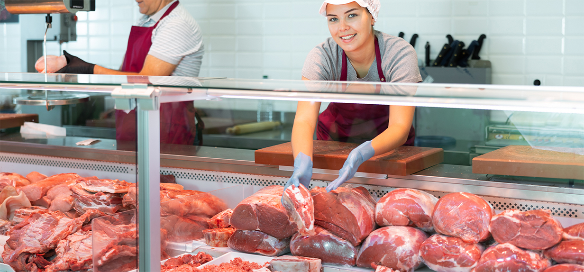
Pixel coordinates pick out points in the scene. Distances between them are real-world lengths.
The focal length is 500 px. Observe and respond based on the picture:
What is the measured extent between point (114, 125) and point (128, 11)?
1.25 meters

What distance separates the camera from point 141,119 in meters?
1.27

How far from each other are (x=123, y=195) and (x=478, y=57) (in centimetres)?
302

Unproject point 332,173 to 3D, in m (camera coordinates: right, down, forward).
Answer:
(0.14, 0.13, 1.68)

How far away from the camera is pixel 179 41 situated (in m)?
2.84

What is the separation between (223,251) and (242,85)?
0.57 meters

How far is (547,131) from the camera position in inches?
82.4

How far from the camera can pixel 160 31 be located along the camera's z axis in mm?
2863

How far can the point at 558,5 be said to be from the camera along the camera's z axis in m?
3.69

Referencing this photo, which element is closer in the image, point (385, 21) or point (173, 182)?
point (173, 182)

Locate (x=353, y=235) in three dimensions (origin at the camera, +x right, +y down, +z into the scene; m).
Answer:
(0.18, 0.29, 1.45)

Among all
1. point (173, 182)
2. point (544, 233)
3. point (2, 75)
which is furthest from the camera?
point (173, 182)

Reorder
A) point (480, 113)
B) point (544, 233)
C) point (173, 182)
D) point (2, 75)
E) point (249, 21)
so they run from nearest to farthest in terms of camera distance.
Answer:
point (544, 233) < point (2, 75) < point (173, 182) < point (480, 113) < point (249, 21)

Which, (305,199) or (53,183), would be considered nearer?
(305,199)

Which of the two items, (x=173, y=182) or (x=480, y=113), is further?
(x=480, y=113)

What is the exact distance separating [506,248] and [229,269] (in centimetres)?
76

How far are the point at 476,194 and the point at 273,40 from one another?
337 centimetres

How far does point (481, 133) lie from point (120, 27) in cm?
358

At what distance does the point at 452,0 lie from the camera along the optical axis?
3.97 metres

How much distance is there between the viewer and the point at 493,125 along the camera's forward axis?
145 inches

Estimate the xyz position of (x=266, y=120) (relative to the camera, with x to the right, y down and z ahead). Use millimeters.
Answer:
(-230, -140, 4516)

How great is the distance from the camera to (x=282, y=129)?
4398mm

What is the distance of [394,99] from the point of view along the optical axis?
3.79 feet
